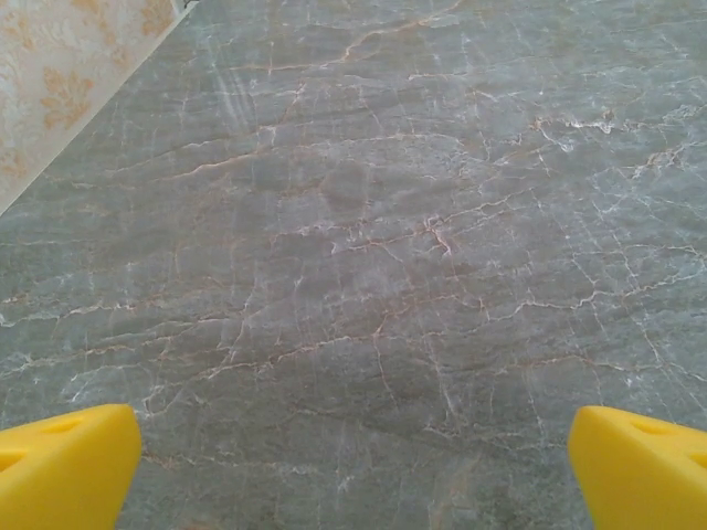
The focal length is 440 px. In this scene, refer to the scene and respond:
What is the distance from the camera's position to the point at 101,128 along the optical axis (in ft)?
0.875

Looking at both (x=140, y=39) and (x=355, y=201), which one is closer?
(x=355, y=201)

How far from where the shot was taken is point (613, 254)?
17.3 centimetres

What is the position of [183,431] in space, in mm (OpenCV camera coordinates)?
(-57, 58, 151)

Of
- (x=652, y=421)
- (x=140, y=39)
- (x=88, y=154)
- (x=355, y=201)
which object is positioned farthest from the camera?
(x=140, y=39)

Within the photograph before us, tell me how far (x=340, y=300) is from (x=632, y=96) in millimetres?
192

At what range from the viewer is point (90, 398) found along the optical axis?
0.532 ft

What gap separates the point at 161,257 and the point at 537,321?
16.2cm

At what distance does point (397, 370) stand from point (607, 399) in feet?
0.227

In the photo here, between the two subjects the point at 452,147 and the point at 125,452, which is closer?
the point at 125,452

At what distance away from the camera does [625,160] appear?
0.202 metres

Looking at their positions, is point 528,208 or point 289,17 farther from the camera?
point 289,17

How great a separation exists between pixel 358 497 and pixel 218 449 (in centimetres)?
5.0

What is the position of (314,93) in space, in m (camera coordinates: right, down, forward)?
(-0.020, -0.105, 0.262)

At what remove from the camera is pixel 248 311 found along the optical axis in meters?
0.177

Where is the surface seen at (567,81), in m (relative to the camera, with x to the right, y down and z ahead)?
(0.123, -0.104, 0.241)

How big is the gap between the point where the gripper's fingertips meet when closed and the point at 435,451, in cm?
5.8

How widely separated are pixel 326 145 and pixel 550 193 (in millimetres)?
114

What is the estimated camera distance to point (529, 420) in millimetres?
140

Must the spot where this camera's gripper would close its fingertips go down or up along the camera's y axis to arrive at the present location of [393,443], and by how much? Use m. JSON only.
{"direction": "down", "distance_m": 0.023}

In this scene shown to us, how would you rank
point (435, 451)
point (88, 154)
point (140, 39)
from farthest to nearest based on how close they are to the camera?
point (140, 39) → point (88, 154) → point (435, 451)

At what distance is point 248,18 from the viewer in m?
0.332

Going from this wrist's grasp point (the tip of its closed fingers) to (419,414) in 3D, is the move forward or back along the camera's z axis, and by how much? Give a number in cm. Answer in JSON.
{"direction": "forward", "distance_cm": 5.2}

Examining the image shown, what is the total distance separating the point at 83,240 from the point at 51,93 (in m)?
0.190

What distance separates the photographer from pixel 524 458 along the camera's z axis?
0.439ft

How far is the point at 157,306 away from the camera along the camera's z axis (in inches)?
7.22

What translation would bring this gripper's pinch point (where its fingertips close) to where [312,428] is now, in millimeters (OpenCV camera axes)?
(-13, 20, 53)
